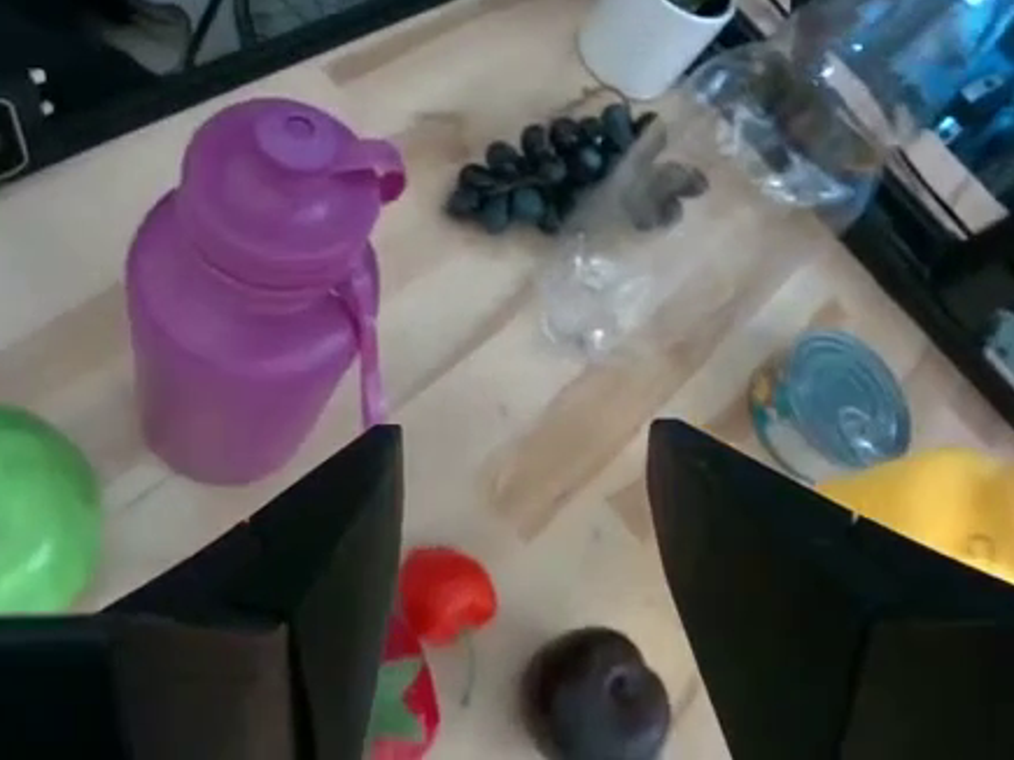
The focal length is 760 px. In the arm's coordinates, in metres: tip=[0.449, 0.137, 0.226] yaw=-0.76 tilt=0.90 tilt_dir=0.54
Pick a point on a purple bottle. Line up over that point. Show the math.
Purple bottle: at (252, 278)
Where the gripper would land: (312, 643)
Error right in the image ~ -0.044 m
Error up in the image ~ 0.063 m
Image right, in the arm's axes = (cos(yaw), sin(yaw)) = (cos(-0.76), sin(-0.76)) = (0.725, -0.689)
Image up, in the arm's axes = (-sin(yaw), cos(yaw)) = (0.689, 0.725)
Move = error right * image right + error up * image up = -0.044 * (0.725, -0.689) + 0.063 * (0.689, 0.725) = (0.012, 0.076) m
Target = tip + move = (0.449, 0.137) + (0.012, 0.076) = (0.461, 0.213) m
Length of the move = sqrt(0.012**2 + 0.076**2) = 0.077 m
Already lined up (within 0.02 m)? 0.077 >= 0.02, so no
